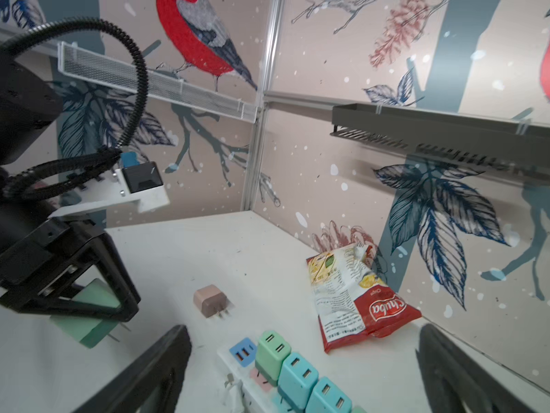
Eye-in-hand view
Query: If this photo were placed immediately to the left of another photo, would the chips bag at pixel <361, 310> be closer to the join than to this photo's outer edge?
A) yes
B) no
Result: A
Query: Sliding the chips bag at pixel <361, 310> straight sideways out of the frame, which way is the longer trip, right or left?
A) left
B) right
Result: A
